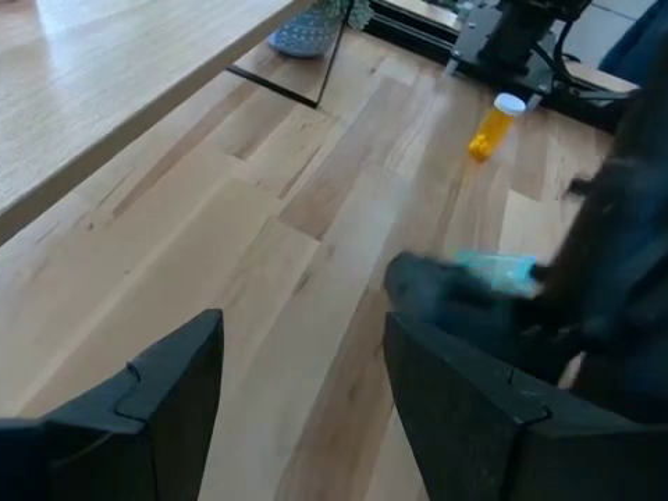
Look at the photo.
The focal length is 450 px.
[request] left/right distance from the fingertips to the white cap at column 508, row 103
Answer in inches. A rough figure will do. Digits only. Count right as positive.
[reply] 8
[request] Please estimate how far the white cap at column 508, row 103 lies ahead of the gripper tips along its pointing axis. Answer in inches. A rough figure will do. Digits only.
[reply] 13
